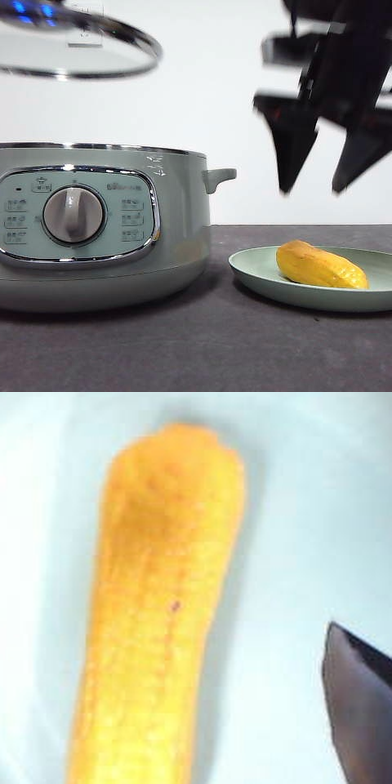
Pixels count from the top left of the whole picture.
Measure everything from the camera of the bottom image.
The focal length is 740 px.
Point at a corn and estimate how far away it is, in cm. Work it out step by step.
Pixel: (155, 634)
Endpoints: (84, 654), (200, 670)
Size in pixels = sqrt((200 - 84)^2 + (670 - 654)^2) = 117 px
Actual size: about 3.1 cm
Distance = focal length * actual size / size in pixels = 740 * 3.1 / 117 = 19.6 cm
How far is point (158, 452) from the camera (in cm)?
19.7
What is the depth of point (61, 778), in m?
0.22
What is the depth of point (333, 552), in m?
0.23
